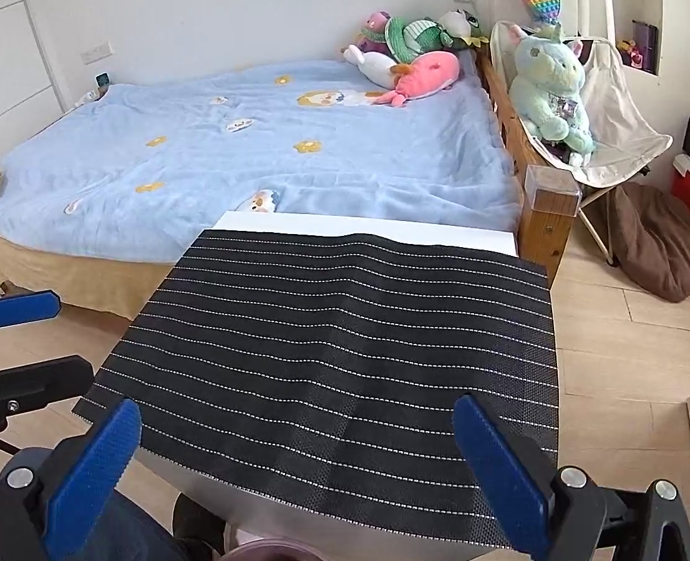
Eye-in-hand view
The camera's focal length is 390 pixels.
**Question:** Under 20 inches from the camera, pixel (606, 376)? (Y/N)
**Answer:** N.

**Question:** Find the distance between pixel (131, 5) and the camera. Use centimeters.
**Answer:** 130.7 centimeters.

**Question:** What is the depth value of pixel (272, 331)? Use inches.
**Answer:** 14.0 inches.

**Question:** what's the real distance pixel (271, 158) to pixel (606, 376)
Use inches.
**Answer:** 37.7 inches.

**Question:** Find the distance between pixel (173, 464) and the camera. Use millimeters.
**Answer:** 269 millimeters.

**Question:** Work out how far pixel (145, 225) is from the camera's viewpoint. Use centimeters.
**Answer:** 66.5 centimeters.

